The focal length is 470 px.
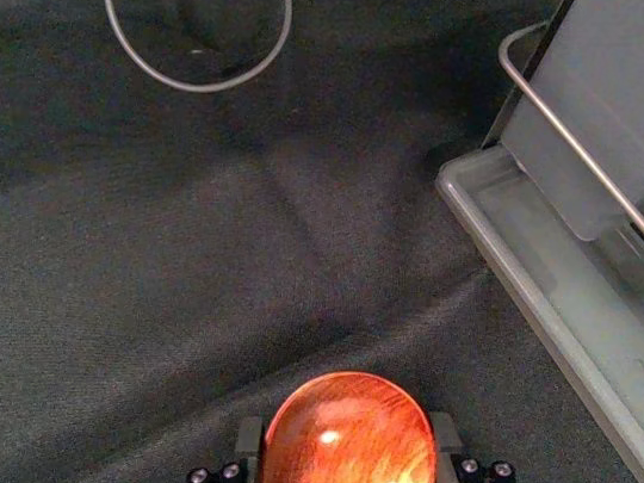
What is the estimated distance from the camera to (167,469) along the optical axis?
0.181m

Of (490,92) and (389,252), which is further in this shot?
(490,92)

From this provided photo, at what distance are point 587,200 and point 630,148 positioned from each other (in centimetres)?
2.8

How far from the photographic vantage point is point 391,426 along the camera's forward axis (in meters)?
0.152

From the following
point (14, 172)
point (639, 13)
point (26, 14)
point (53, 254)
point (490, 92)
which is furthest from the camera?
point (26, 14)

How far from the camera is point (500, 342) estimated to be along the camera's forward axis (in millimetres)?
207

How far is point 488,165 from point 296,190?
9.4 cm

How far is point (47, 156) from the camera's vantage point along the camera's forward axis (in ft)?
0.813

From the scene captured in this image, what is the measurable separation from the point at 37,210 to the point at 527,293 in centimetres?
23.8

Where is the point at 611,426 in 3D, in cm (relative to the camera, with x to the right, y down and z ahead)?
(11.7, 7.5, 18.7)

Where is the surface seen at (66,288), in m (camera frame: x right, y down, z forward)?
(-0.119, 0.022, 0.215)

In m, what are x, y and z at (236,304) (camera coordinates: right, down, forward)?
(-0.039, 0.029, 0.213)

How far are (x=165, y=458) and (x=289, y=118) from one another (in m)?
0.179

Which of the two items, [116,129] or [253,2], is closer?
[116,129]

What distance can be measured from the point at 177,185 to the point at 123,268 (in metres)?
0.051

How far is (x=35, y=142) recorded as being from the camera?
252 millimetres

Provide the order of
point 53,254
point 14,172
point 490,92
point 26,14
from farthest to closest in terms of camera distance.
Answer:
point 26,14
point 490,92
point 14,172
point 53,254

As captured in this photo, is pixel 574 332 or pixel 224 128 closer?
pixel 574 332

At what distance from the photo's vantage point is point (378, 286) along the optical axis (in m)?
0.218

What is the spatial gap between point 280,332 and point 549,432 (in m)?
0.119

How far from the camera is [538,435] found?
0.189 metres

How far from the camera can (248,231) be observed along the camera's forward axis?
23.0cm

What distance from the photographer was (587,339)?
19.8 centimetres
